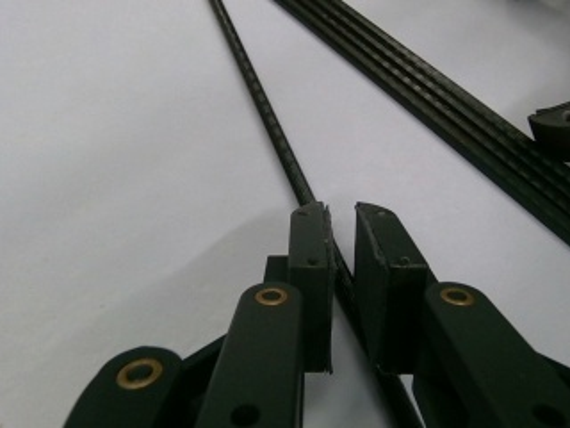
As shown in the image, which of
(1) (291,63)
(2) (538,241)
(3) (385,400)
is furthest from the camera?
(1) (291,63)

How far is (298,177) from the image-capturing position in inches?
4.82

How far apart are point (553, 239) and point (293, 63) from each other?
0.353 feet

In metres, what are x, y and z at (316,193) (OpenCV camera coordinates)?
(0.010, -0.006, 0.122)

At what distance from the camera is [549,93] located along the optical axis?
14.6 centimetres

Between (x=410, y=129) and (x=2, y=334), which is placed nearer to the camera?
(x=2, y=334)

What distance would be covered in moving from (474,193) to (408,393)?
6.7cm

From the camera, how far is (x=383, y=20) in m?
0.16

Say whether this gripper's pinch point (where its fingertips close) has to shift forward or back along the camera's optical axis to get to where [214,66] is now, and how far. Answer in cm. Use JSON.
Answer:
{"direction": "forward", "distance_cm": 2.7}

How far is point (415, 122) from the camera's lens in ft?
0.44

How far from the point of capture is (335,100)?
0.14 meters

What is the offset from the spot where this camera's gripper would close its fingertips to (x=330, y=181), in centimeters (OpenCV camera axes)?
(-0.1, -1.8, 1.1)

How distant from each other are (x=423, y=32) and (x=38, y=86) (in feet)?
0.47

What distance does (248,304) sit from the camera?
66 mm

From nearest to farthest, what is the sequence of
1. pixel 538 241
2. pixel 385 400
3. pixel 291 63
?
pixel 385 400 < pixel 538 241 < pixel 291 63

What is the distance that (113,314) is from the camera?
0.10 meters

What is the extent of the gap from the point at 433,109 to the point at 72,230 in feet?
0.40

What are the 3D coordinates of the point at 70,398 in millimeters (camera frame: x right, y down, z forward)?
(-52, 45, 96)

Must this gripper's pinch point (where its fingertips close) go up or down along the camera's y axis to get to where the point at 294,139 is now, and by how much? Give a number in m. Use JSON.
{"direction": "up", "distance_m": 0.032}

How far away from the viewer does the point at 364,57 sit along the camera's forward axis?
0.462 feet

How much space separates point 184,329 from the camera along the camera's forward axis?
4.08 inches

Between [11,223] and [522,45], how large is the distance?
0.20 metres

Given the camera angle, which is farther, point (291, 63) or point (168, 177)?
point (291, 63)

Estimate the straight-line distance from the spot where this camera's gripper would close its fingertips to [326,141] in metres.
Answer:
0.04

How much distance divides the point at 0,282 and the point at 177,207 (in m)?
0.05

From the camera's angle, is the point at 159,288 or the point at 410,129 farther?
the point at 410,129

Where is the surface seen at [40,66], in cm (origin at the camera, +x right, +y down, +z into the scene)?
(-8.3, -5.0, 13.5)
